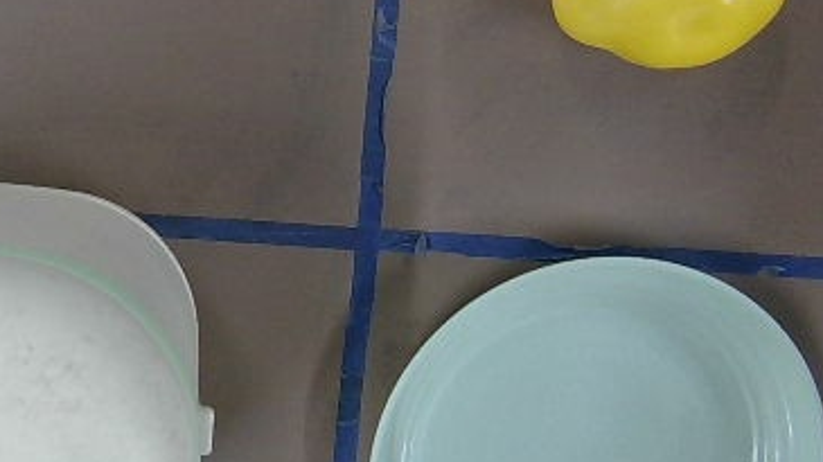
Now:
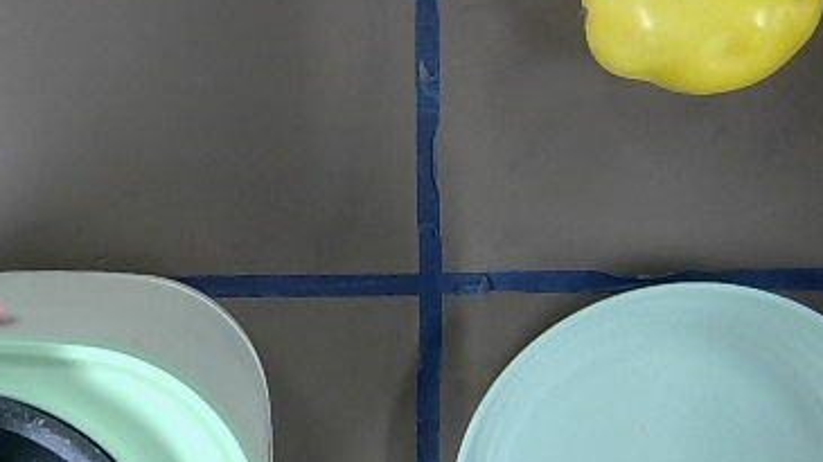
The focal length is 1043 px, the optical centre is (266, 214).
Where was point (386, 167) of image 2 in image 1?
[334, 115]
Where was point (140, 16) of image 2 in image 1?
out of view
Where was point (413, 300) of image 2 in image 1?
[348, 255]
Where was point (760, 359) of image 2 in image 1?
[685, 338]
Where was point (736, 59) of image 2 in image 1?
[698, 35]
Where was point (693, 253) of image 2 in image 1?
[630, 228]
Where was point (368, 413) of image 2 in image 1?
[293, 366]
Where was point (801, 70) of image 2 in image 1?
[754, 54]
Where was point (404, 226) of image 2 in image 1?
[347, 177]
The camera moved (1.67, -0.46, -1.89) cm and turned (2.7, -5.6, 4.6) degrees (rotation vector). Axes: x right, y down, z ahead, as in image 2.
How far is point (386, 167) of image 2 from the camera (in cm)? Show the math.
Same point in image 1: (334, 115)
Lens distortion: small
With the camera's turn undone = (334, 115) rotated by (-2.7, 5.6, -4.6) degrees = (431, 154)
Disparity in x = 431 - 386 = 45 px
Pixels from centre = 431 - 266 = 165 px
Depth = (focal length * move right - pixels from centre * move ahead) / disparity = (1043 * 1.67 - 165 * (-1.89)) / 45 = (1741.81 - (-311.85)) / 45 = 2053.66 / 45 = 45.6 cm
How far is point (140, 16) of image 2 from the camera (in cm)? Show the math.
Same point in image 1: out of view, so can't triangulate
Estimated depth: about 45.0 cm
